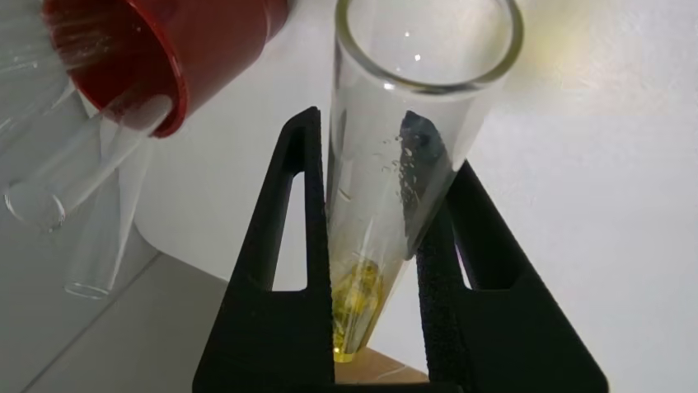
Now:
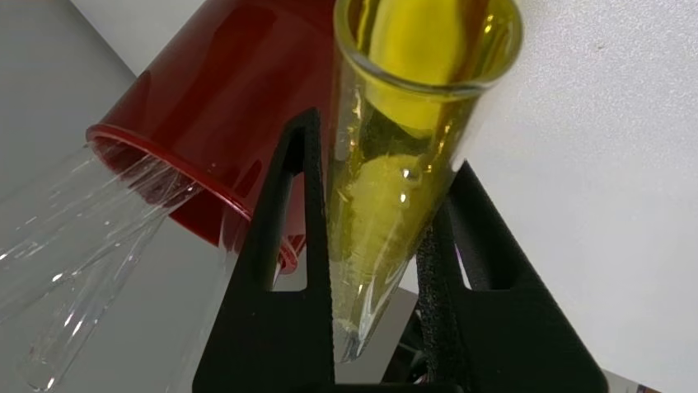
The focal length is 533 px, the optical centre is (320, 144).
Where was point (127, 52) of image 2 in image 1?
hidden
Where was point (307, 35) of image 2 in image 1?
out of view
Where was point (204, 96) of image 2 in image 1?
out of view
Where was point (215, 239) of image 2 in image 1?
[116, 115]
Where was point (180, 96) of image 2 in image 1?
out of view
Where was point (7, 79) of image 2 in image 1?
out of view
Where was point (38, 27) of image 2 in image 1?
out of view
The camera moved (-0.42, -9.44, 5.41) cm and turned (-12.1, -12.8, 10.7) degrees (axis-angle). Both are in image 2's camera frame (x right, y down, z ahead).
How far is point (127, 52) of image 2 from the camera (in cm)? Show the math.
In image 1: hidden, so can't triangulate
Depth ≈ 34.5 cm
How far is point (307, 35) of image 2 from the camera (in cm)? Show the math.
In image 1: out of view, so can't triangulate
Depth ≈ 17.1 cm
